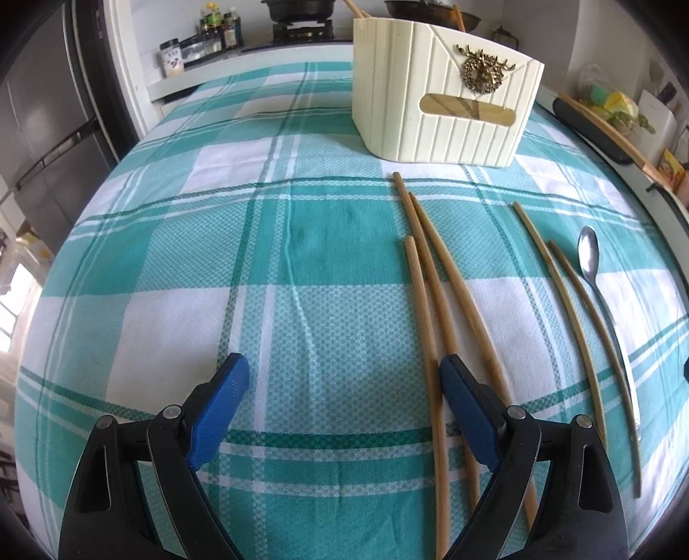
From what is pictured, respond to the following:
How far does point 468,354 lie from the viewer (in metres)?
0.118

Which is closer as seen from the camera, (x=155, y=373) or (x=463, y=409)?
(x=463, y=409)

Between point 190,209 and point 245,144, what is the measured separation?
0.333 ft

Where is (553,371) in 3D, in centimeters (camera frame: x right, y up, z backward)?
(11.9, -4.8, -10.9)

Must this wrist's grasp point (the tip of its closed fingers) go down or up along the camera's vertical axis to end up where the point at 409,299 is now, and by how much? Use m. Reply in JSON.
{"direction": "up", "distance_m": 0.027}

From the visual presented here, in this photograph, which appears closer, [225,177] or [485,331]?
[485,331]

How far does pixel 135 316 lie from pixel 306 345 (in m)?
0.113

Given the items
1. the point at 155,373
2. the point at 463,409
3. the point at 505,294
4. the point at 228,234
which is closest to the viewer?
the point at 463,409

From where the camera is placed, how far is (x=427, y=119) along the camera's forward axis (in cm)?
17.4

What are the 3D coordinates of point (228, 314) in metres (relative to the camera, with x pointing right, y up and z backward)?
(-0.060, -0.016, -0.131)

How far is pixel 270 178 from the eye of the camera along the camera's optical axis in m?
0.195

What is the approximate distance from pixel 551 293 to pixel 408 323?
108 millimetres

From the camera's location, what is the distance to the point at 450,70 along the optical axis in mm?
135

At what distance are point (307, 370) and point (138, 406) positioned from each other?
0.098m

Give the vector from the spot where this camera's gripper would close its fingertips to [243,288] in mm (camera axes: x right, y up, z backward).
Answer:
(-54, 33, -9)

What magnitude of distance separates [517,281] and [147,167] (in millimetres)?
380

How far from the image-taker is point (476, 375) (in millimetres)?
112

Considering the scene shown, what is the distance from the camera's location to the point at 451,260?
0.145 metres

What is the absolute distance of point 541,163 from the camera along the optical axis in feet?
0.783

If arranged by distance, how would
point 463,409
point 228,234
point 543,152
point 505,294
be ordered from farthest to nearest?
point 543,152
point 228,234
point 505,294
point 463,409

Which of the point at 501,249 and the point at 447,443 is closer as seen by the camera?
the point at 447,443

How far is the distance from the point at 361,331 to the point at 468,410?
6.4 centimetres

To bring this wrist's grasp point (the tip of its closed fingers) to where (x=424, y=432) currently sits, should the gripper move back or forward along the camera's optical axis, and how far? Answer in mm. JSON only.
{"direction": "back", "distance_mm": 31}

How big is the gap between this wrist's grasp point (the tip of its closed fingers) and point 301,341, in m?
0.022

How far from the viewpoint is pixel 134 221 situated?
177 millimetres

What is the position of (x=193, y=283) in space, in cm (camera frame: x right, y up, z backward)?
(-8.9, 0.1, -14.2)

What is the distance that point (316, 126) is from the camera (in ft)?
0.824
